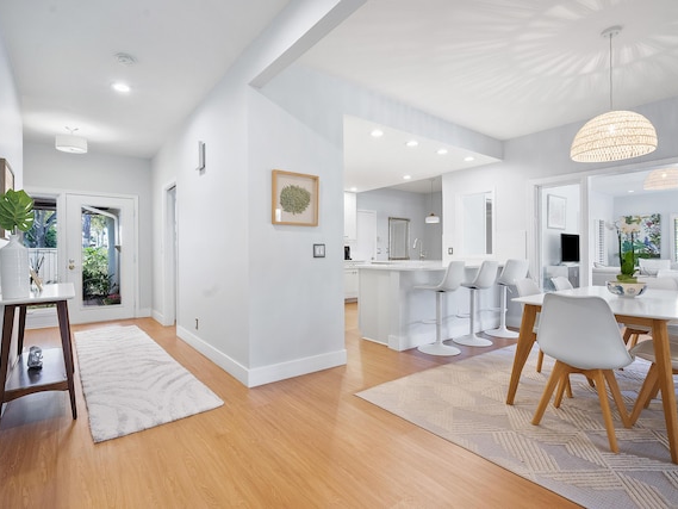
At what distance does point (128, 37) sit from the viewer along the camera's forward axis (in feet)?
8.92

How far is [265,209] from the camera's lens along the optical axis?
9.86 ft

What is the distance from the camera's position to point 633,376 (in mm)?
3233

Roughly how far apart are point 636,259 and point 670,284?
34.4 inches

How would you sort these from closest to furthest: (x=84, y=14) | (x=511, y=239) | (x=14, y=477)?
(x=14, y=477)
(x=84, y=14)
(x=511, y=239)

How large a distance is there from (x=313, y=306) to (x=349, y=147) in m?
2.40

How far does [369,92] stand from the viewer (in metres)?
3.73

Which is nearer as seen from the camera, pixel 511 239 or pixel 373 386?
pixel 373 386

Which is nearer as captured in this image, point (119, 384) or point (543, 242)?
point (119, 384)

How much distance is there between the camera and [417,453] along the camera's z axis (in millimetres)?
1982

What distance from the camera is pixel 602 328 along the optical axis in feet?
6.51

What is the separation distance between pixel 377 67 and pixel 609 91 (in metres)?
2.50

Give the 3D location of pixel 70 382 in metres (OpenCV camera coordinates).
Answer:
(-1.75, 0.83, 2.31)

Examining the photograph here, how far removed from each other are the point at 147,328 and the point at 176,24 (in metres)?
4.04

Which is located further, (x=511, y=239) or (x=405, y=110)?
(x=511, y=239)

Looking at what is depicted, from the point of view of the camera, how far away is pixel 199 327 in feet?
12.9

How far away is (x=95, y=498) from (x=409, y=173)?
19.3ft

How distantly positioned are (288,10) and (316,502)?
2841 millimetres

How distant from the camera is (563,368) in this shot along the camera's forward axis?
222cm

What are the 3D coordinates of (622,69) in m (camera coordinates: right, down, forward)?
(2.57, -1.68, 3.36)

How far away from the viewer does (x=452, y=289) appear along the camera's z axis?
3989mm

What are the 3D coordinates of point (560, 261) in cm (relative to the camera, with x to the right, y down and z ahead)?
(322, 10, 537)

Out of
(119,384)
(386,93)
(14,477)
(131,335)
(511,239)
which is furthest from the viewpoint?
(511,239)
